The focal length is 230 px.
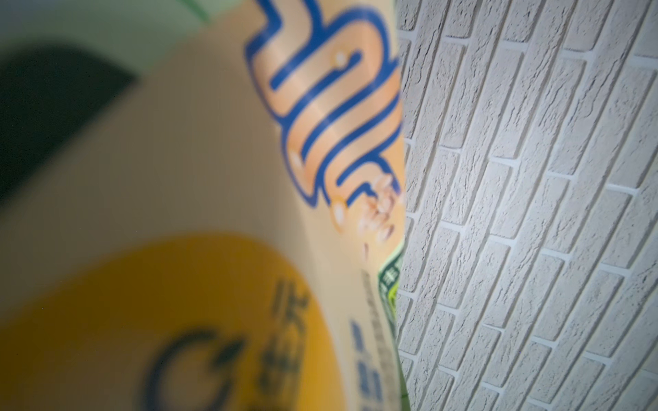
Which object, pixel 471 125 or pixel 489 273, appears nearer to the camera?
pixel 471 125

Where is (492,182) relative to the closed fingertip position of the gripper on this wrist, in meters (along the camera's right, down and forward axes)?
(0.337, -0.086, 0.349)

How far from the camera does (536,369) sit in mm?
491

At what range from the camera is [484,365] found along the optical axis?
51.6cm

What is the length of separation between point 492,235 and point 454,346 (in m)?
0.254

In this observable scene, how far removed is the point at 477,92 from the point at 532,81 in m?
0.084

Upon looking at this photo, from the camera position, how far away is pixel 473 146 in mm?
441

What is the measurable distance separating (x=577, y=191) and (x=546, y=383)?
385 mm

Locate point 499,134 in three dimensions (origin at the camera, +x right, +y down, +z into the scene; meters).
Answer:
(0.336, -0.116, 0.428)

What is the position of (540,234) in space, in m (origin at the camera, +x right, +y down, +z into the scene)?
(0.426, 0.058, 0.440)

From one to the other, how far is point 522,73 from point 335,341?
1.782ft

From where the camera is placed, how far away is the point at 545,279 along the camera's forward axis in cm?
45.3

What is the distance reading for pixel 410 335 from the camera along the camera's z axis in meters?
0.545

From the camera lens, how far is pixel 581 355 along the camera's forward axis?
46.3 centimetres

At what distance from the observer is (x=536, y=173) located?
0.424m

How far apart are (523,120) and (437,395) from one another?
23.40 inches

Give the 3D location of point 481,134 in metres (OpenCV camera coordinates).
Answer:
(0.309, -0.118, 0.435)

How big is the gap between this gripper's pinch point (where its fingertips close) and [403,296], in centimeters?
50.2

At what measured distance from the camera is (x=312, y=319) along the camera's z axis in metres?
0.070

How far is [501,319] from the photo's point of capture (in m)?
0.487

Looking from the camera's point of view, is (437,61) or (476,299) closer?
(437,61)

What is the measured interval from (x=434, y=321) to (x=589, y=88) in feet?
1.608

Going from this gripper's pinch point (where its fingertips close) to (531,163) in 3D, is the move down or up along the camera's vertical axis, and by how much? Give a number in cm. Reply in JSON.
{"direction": "up", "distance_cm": 11.6}

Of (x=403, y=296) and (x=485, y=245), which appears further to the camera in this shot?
(x=403, y=296)
